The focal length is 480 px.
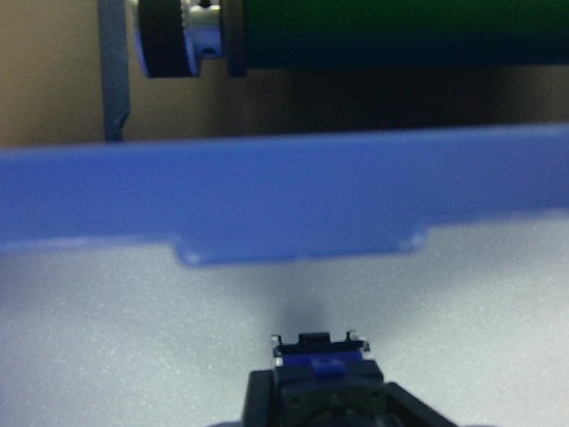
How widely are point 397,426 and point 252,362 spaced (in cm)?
6.5

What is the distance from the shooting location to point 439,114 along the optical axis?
0.644ft

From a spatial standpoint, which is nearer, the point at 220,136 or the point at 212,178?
the point at 212,178

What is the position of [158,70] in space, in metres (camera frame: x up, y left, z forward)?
(0.038, 0.033, 0.129)

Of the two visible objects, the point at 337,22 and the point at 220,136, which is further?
the point at 220,136

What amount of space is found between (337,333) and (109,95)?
4.94 inches

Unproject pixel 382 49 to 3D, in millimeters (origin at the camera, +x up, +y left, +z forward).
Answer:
(44, -26, 130)

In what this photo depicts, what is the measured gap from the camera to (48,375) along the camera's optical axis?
16.5 centimetres

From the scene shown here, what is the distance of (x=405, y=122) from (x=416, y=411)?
0.377 feet

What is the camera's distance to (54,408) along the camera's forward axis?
16.6 cm

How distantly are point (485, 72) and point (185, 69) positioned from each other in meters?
0.13

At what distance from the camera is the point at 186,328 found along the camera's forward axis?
17.3 centimetres

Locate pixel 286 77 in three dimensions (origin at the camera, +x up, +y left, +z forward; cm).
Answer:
(5.4, -0.1, 19.1)

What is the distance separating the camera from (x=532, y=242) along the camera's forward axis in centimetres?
17.8

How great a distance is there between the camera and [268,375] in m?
0.15

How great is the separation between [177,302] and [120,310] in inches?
0.79

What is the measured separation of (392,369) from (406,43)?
115 millimetres

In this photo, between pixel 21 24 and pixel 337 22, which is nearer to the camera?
pixel 337 22

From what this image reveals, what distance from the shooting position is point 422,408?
127mm

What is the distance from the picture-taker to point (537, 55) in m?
0.13

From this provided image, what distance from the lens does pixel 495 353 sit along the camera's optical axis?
0.18 m

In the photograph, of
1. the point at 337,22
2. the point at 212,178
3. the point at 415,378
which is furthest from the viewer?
the point at 415,378

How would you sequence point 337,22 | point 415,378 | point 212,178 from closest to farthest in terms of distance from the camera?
point 212,178
point 337,22
point 415,378
